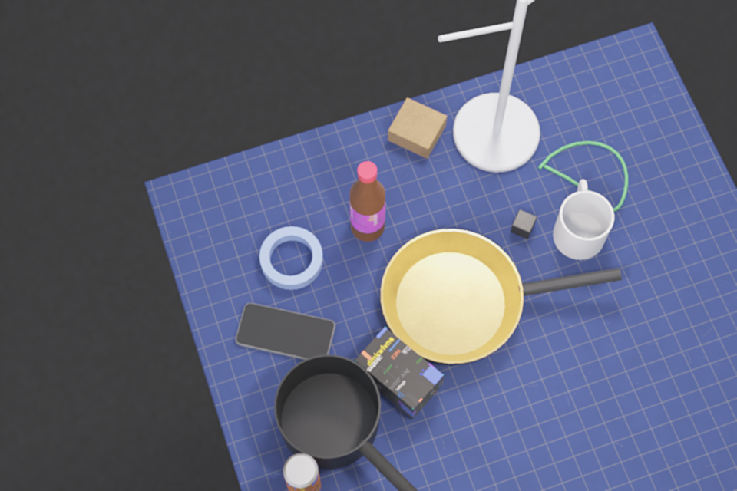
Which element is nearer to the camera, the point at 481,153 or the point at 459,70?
the point at 481,153

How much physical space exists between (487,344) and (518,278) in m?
0.12

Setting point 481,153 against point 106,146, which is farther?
point 106,146

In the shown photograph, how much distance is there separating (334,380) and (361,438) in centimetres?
10.9

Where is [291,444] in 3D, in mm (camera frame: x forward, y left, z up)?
(1992, 121, -314)

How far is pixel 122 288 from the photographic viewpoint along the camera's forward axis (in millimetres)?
3179

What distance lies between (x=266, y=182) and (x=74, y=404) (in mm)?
1084

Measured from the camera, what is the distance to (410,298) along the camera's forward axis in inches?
85.74

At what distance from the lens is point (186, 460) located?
3.02m

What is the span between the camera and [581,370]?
213.4cm

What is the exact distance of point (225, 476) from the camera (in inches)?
118.22

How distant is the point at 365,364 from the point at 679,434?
21.03 inches

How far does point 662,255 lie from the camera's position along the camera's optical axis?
2.21m

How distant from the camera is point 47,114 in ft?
11.03

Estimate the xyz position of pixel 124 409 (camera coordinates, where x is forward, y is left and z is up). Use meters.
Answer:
(3.064, 0.590, -0.397)

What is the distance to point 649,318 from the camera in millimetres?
2167

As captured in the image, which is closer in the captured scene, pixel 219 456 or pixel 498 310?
pixel 498 310

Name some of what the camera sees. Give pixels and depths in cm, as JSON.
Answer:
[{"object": "can", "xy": [302, 473], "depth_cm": 193.6}, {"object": "box", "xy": [400, 373], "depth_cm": 206.4}]
